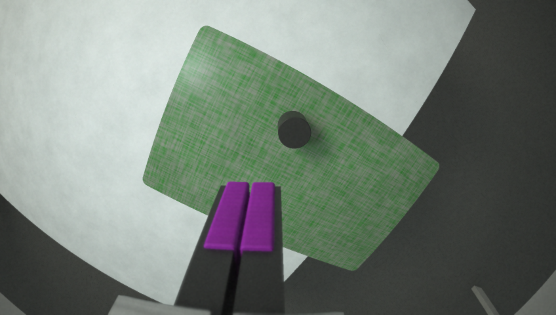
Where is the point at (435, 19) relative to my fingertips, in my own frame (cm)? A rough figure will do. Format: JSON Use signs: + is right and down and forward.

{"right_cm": 28, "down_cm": -16, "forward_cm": 30}

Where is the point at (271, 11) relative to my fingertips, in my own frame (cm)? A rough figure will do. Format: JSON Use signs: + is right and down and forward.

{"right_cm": 0, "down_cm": -14, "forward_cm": 29}

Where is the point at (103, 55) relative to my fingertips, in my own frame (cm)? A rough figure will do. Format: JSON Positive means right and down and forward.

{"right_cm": -29, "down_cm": -10, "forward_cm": 29}

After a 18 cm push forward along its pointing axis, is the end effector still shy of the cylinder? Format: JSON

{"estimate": true}

